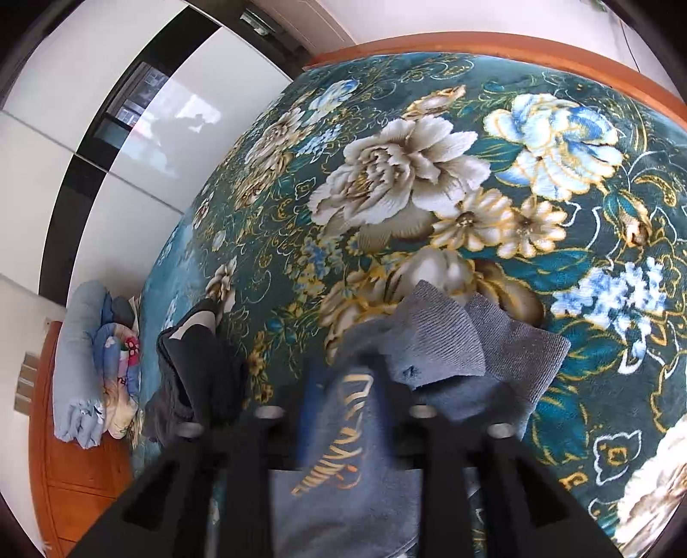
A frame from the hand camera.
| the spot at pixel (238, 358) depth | 40 centimeters |
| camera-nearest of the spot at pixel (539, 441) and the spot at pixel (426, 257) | The spot at pixel (539, 441) |
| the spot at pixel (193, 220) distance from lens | 93 centimeters |
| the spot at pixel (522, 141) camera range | 23 centimeters |
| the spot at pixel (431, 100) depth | 34 centimeters |
